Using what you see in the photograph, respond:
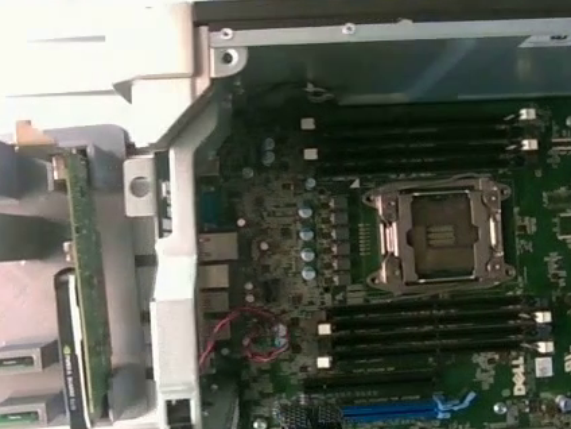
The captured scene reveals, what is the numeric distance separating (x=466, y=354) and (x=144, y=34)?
0.938 feet

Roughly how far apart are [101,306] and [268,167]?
14.1cm

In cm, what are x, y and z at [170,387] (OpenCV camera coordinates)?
(-4.5, 6.8, 20.7)

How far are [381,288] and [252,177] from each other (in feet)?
0.377

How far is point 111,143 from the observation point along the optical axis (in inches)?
14.81

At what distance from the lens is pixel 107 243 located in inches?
14.58

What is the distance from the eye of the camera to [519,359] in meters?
0.361

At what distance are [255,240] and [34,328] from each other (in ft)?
0.543

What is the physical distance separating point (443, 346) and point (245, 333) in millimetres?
135

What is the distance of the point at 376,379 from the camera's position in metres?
0.355

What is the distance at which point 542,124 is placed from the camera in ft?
1.211

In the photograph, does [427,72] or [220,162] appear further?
[220,162]

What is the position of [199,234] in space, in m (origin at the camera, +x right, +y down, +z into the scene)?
(-0.053, 0.012, 0.330)

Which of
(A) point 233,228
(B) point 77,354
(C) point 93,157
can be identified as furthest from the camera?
(A) point 233,228

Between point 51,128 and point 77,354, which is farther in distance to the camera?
point 51,128

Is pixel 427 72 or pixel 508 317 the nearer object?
pixel 427 72

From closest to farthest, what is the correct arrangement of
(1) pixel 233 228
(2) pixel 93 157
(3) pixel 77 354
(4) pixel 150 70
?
(4) pixel 150 70 < (3) pixel 77 354 < (2) pixel 93 157 < (1) pixel 233 228

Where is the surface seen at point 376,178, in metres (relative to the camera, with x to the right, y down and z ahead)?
(0.062, -0.024, 0.364)

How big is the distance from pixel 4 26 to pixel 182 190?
0.844ft

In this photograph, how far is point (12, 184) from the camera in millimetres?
363

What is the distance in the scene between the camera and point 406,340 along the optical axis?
0.357 metres

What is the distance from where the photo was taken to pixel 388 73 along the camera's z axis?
0.286 metres

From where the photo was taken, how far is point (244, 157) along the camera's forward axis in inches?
14.23
